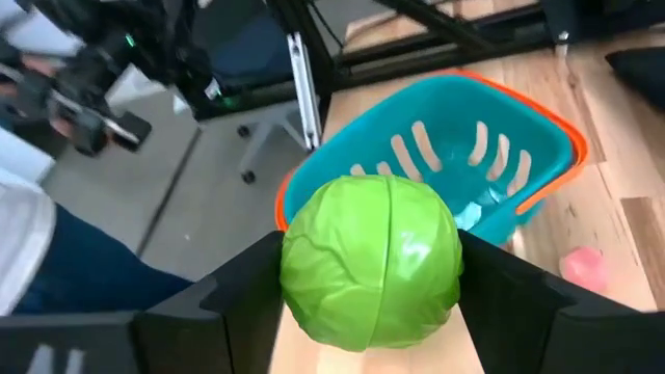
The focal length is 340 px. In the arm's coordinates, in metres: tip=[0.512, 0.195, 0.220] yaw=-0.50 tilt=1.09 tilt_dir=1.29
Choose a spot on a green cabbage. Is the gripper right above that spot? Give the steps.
Green cabbage: pixel (371, 259)
Going straight down, the gripper lands at: (370, 244)
Error right in the picture ≈ 0.006 m
Error up in the picture ≈ -0.016 m
Picture right, in the arm's axes = (cos(yaw), sin(yaw)) = (cos(-0.50), sin(-0.50)) = (0.878, -0.479)
Picture up, in the arm's axes = (-sin(yaw), cos(yaw)) = (0.479, 0.878)
Move = error right × picture right + error up × picture up = 0.006 × (0.878, -0.479) + (-0.016) × (0.479, 0.878) = (-0.002, -0.017) m
Goal = tip + move = (0.512, 0.195) + (-0.002, -0.017) = (0.510, 0.178) m
Distance to move = √((-0.002)² + (-0.017)²) = 0.017 m
Lined up (within 0.02 m)? 0.017 < 0.02, so yes
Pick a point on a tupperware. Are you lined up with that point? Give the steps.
Tupperware: pixel (540, 124)
Going straight down, the gripper lands at: (370, 244)
Error right in the picture ≈ 0.107 m
Error up in the picture ≈ 0.150 m
Picture right, in the arm's axes = (cos(yaw), sin(yaw)) = (cos(-0.50), sin(-0.50)) = (0.878, -0.479)
Picture up, in the arm's axes = (-sin(yaw), cos(yaw)) = (0.479, 0.878)
Move = error right × picture right + error up × picture up = 0.107 × (0.878, -0.479) + 0.150 × (0.479, 0.878) = (0.166, 0.080) m
Goal = tip + move = (0.512, 0.195) + (0.166, 0.080) = (0.678, 0.275) m
Distance to move = √(0.166² + 0.080²) = 0.184 m
Lined up (within 0.02 m)? 0.184 ≥ 0.02, so no
